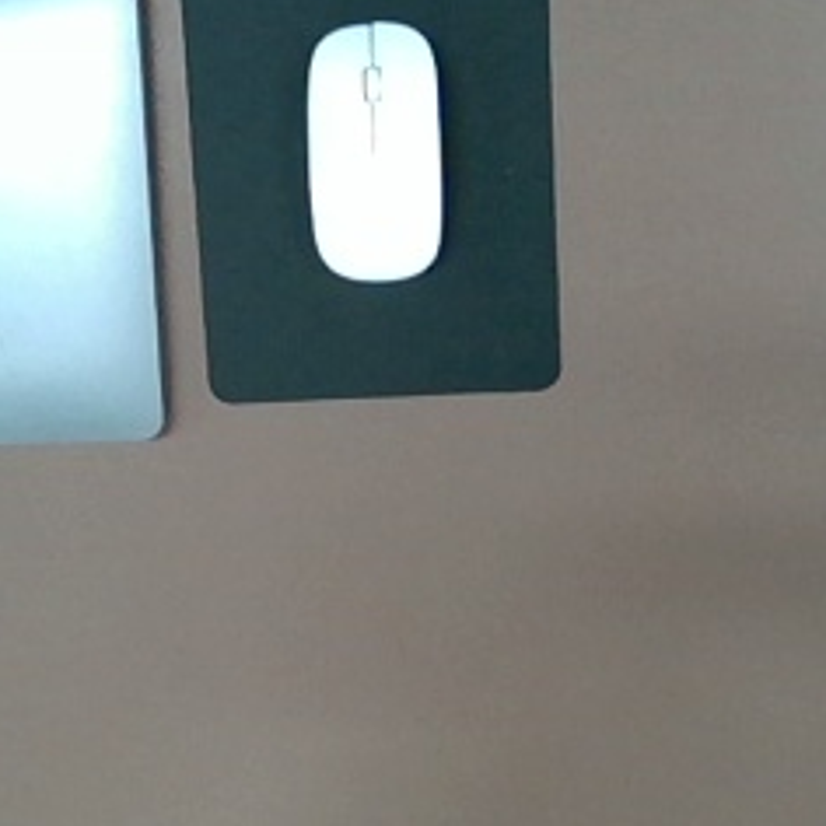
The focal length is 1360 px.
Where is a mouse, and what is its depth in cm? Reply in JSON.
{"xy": [372, 78], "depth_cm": 59.1}
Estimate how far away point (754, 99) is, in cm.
61.2
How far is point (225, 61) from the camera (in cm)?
60.8
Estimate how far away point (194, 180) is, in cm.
61.7
